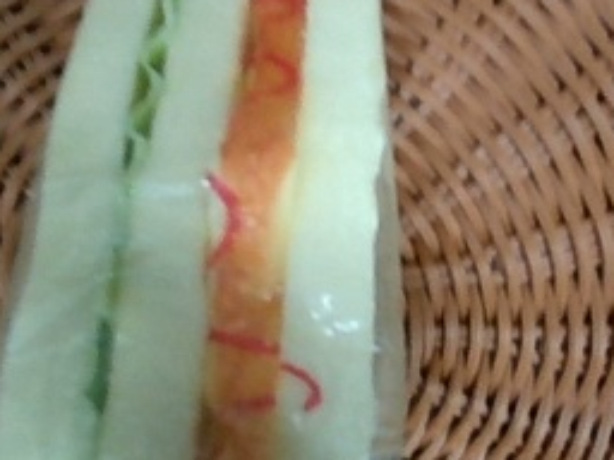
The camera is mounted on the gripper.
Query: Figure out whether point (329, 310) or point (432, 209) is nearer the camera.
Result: point (329, 310)
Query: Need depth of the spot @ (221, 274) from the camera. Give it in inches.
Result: 4.9
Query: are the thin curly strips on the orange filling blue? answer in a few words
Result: no, they're red
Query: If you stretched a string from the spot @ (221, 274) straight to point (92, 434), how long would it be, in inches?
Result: 1.0
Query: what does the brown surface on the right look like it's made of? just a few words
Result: woven wicker or rattan
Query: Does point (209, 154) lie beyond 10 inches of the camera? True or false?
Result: false
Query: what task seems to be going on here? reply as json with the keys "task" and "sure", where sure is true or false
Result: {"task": "maybe picking up or placing a wrapped food item at a basket", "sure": false}
